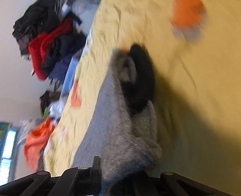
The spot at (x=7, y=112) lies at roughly 2.61 metres from the camera.
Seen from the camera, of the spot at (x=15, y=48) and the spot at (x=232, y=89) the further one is the spot at (x=15, y=48).
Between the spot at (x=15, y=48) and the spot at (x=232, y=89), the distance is 2.72 metres.
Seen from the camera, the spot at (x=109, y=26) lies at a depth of 0.43 metres.
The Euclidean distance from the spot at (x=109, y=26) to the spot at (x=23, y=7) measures 2.12 metres.
